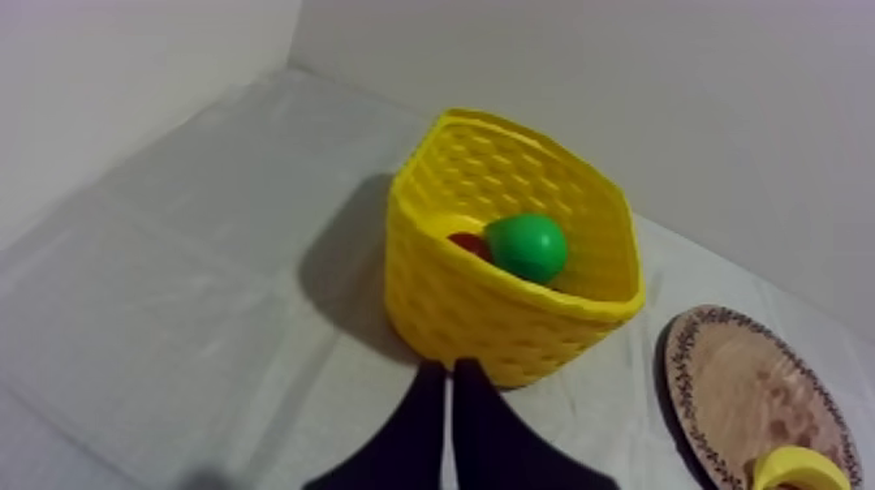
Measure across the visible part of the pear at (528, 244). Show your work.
Actual size: about 7.8 cm
Edge pixels: (486, 227), (567, 260)
Size in pixels = sqrt((567 - 486)^2 + (260 - 227)^2) = 87 px
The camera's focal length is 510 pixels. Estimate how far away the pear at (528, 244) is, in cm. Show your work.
Depth = focal length * actual size / size in pixels = 510 * 7.8 / 87 = 45.7 cm
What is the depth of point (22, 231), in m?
0.308
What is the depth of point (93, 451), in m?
0.219
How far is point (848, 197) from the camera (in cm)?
56.0
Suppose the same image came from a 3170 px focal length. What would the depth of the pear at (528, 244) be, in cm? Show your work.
Depth = focal length * actual size / size in pixels = 3170 * 7.8 / 87 = 284.2 cm
